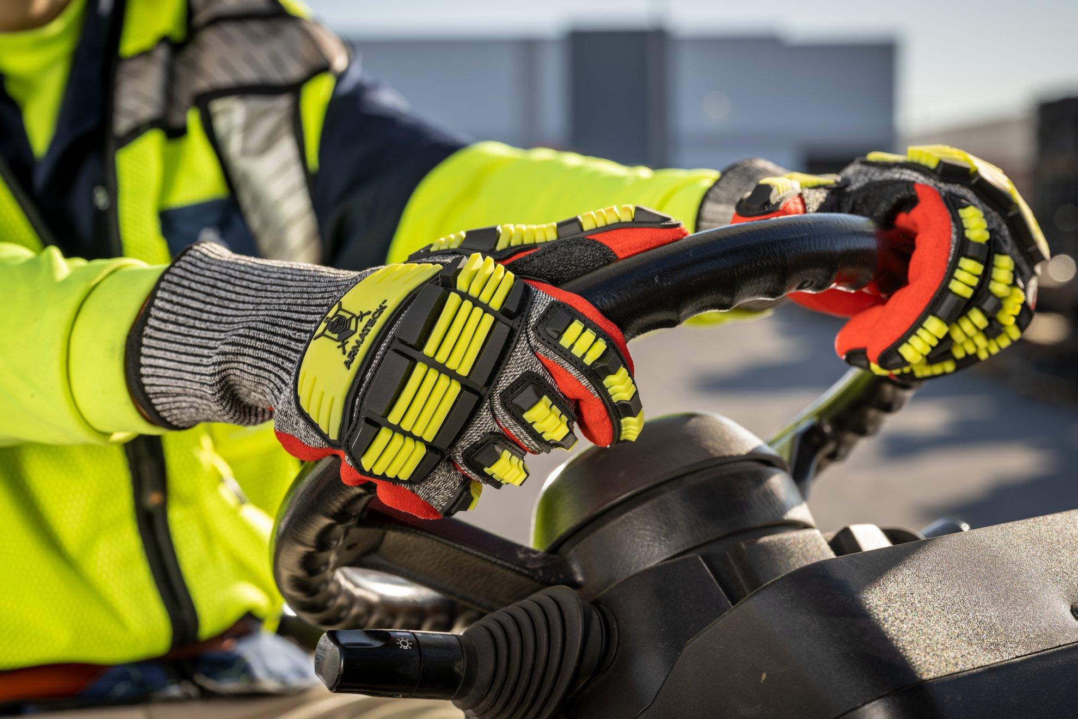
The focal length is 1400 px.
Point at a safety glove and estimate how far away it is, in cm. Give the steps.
Location: (399, 356)
Edges: (132, 360), (628, 356)
Apparent size = √((628 − 132)² + (360 − 356)²) = 496 px
Actual size ≈ 18.7 cm
Depth = focal length × actual size / apparent size = 1400 × 18.7 / 496 = 52.8 cm
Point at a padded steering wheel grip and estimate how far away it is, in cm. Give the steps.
Location: (483, 555)
Edges: (306, 620), (841, 214)
Apparent size = √((841 − 306)² + (620 − 214)²) = 672 px
Actual size ≈ 27.4 cm
Depth = focal length × actual size / apparent size = 1400 × 27.4 / 672 = 57.1 cm
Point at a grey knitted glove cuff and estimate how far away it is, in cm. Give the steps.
Location: (226, 335)
Edges: (134, 396), (365, 273)
Apparent size = √((365 − 134)² + (396 − 273)²) = 262 px
Actual size ≈ 11.1 cm
Depth = focal length × actual size / apparent size = 1400 × 11.1 / 262 = 59.3 cm
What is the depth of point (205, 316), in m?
0.59
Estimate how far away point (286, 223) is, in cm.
88.2
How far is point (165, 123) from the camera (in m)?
0.83
